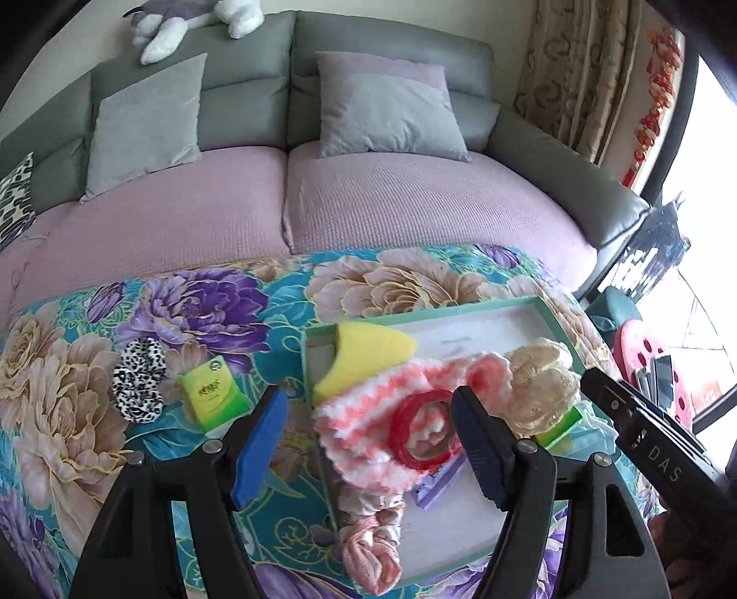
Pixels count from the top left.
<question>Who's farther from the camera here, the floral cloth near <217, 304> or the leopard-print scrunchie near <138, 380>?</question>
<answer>The floral cloth.</answer>
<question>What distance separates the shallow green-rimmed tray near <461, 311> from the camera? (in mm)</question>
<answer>294 mm.</answer>
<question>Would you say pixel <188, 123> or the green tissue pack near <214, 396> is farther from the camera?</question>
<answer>Pixel <188, 123>.</answer>
